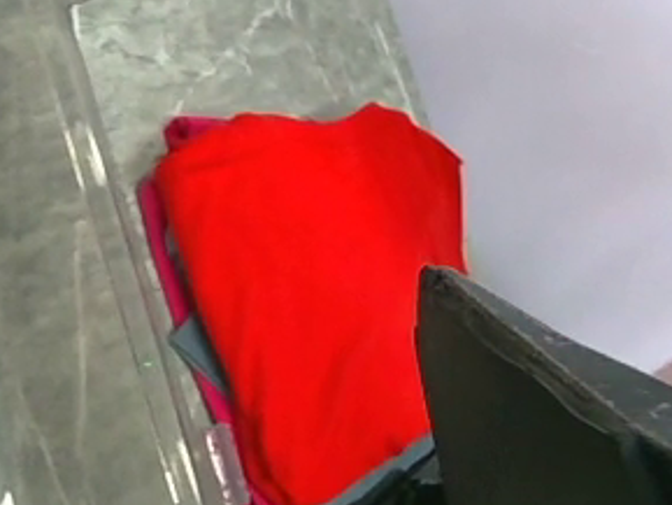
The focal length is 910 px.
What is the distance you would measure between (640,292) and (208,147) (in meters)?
0.480

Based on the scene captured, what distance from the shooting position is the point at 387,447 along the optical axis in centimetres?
55.9

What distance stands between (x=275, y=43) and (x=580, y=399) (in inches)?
23.07

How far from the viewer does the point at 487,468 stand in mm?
119

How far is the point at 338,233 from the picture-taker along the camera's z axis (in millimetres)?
575

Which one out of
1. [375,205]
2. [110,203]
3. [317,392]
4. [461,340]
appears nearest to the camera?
[461,340]

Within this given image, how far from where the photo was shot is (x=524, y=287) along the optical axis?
87.5cm

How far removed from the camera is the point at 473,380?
4.87 inches

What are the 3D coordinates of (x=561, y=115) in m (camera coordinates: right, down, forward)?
(0.194, -0.121, 0.823)

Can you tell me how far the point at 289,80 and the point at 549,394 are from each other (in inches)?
22.88

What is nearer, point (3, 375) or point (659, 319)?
point (3, 375)

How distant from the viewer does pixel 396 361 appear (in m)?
0.588

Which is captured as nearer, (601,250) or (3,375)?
(3,375)

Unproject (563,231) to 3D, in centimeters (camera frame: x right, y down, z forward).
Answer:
(19.8, -2.0, 84.6)

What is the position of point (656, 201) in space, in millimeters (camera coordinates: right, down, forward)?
(265, -45, 806)

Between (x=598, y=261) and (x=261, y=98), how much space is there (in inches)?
14.56

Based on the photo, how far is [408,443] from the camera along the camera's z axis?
577mm

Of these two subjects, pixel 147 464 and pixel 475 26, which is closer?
pixel 147 464

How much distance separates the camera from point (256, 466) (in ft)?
1.621

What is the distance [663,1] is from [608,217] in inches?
7.31

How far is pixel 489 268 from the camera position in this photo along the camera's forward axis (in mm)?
885

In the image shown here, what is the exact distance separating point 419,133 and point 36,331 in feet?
1.156

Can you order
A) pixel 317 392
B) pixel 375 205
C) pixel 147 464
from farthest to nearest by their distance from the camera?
1. pixel 375 205
2. pixel 317 392
3. pixel 147 464
